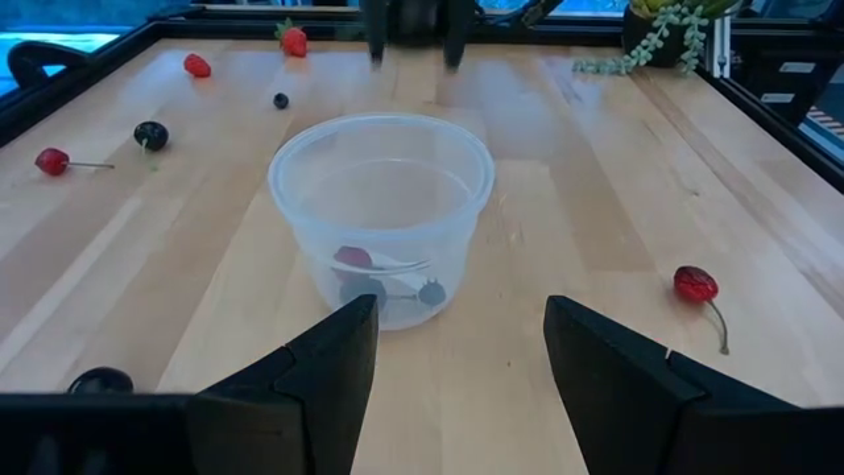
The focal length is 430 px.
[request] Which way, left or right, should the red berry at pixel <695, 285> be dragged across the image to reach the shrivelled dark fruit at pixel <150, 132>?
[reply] Left.
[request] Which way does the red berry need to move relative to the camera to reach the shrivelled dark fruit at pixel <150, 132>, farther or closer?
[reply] Farther.
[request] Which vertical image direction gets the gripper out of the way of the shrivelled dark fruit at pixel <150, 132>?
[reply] Down.
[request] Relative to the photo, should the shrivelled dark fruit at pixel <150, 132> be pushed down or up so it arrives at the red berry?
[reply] Down.
